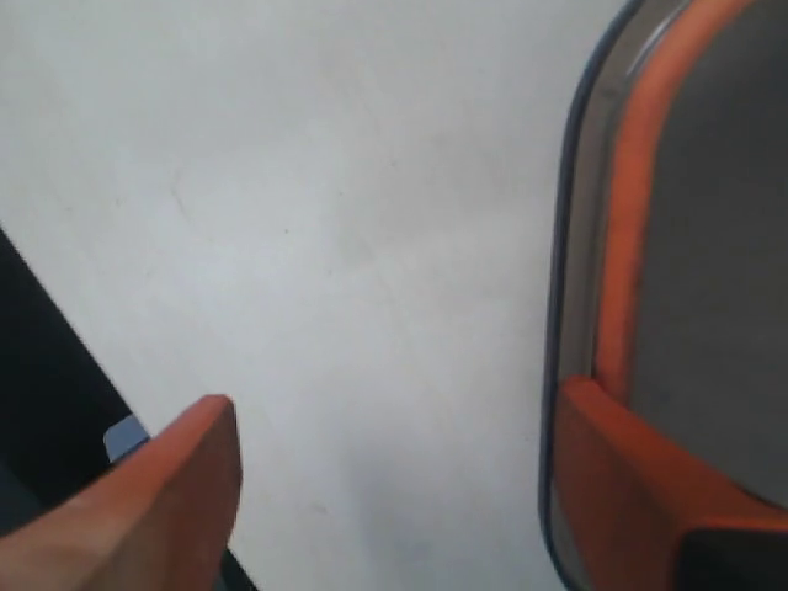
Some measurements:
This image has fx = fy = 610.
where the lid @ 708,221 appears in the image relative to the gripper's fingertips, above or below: above
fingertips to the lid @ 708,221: 8.3 cm
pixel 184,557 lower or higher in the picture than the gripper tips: lower
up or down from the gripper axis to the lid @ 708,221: up
